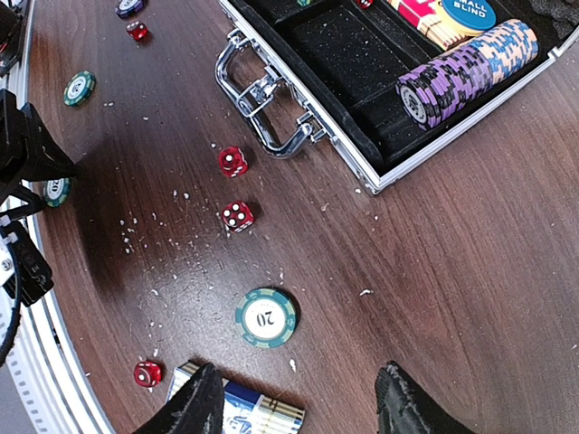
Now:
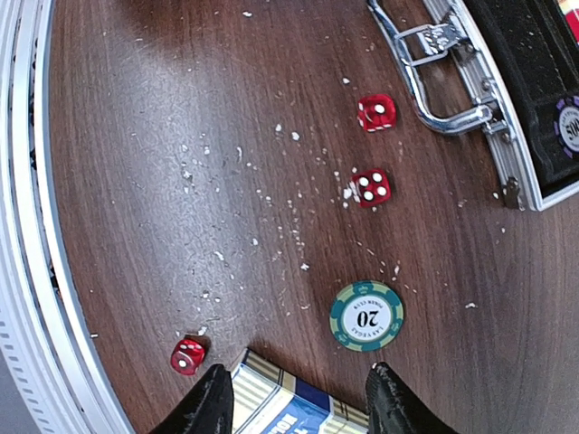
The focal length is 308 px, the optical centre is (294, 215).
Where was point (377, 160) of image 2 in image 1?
[244, 195]
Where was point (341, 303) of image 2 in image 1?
[240, 309]
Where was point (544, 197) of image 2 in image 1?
[381, 176]
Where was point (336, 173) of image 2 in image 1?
[217, 213]
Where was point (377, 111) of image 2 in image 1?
[229, 160]
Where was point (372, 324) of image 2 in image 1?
[270, 322]
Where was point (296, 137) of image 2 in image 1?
[187, 196]
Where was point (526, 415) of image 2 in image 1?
[496, 391]
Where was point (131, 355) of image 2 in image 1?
[114, 384]
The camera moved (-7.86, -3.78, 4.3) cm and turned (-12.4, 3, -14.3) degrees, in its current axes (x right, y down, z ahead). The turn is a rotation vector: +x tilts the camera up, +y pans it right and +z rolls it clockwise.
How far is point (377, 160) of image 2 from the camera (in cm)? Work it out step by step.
Same point in image 1: (244, 195)
Lens distortion: small
Corrected for the turn = (244, 195) rotated by (12.4, -3, 14.3) degrees = (240, 111)
Shift in x = 240 - 377 = -137 px
Pixels from centre = 240 - 294 = -54 px
Depth = (focal length * move right - pixels from centre * move ahead) / shift = (308 * (-7.86) - (-54) * 4.3) / (-137) = (-2420.88 - (-232.2)) / (-137) = -2188.68 / (-137) = 16.0 cm
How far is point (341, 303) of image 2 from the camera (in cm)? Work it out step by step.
Same point in image 1: (240, 309)
Lens distortion: small
Corrected for the turn = (240, 309) rotated by (12.4, -3, 14.3) degrees = (213, 223)
Shift in x = 213 - 341 = -128 px
Pixels from centre = 213 - 294 = -81 px
Depth = (focal length * move right - pixels from centre * move ahead) / shift = (308 * (-7.86) - (-81) * 4.3) / (-128) = (-2420.88 - (-348.3)) / (-128) = -2072.58 / (-128) = 16.2 cm
